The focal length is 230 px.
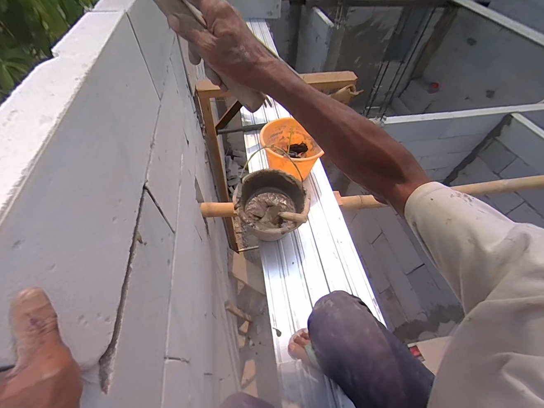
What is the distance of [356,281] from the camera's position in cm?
88.3

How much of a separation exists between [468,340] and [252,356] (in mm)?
2547

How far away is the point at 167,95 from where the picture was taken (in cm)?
71.7

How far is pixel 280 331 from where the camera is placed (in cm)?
78.6

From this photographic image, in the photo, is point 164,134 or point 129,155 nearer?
point 129,155

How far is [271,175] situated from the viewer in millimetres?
960

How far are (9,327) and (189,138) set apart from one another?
0.908m

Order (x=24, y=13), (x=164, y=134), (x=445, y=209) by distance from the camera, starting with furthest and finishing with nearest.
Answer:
(x=24, y=13) → (x=164, y=134) → (x=445, y=209)

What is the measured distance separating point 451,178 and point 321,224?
6.747 feet

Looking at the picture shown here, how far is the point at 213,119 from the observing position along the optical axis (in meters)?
1.435

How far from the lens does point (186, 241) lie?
72.7 cm

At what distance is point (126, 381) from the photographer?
0.328 metres

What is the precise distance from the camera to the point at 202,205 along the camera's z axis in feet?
3.613

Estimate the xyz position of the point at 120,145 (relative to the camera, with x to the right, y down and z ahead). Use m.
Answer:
(-0.259, -0.101, 0.399)

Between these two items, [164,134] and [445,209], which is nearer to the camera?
[445,209]

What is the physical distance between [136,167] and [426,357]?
1.778 meters

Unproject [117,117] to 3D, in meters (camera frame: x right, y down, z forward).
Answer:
(-0.262, -0.147, 0.395)

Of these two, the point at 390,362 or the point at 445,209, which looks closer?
the point at 445,209

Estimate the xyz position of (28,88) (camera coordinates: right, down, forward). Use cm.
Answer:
(-30.9, -14.7, 29.5)

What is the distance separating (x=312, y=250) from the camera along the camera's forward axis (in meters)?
0.960

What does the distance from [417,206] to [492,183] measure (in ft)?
4.350

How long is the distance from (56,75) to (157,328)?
44.8cm

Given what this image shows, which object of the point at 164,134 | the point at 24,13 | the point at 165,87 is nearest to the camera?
the point at 164,134
